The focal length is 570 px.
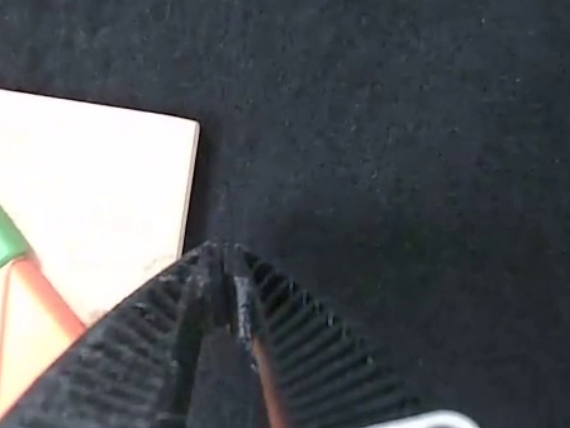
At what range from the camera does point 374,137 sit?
141 mm

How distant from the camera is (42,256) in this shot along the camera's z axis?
5.45 inches

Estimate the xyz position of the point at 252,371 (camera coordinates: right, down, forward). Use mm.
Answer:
(-8, 40, 146)

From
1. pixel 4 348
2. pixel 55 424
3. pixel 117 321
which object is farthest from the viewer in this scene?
pixel 4 348

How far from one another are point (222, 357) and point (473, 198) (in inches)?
2.95

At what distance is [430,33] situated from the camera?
0.460 feet

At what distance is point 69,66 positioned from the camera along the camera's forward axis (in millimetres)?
137

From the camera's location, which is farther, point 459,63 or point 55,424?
point 459,63

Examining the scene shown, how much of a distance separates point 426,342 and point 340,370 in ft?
0.194

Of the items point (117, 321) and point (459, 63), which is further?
point (459, 63)

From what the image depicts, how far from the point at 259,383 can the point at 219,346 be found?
1.4 centimetres

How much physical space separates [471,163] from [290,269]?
53mm

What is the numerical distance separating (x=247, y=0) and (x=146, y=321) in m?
0.080

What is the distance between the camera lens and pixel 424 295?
5.72 inches

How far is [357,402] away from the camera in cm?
8.9

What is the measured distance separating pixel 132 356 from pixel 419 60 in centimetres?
9.6

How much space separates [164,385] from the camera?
9.0cm

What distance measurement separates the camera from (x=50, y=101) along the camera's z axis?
0.134 meters

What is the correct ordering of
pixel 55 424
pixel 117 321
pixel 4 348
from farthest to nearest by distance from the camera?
pixel 4 348 > pixel 117 321 > pixel 55 424

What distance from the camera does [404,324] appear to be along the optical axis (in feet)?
0.478

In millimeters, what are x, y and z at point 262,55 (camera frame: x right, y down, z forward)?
(-5, -39, 139)

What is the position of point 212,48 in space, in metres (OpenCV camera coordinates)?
(-0.018, -0.040, 0.138)
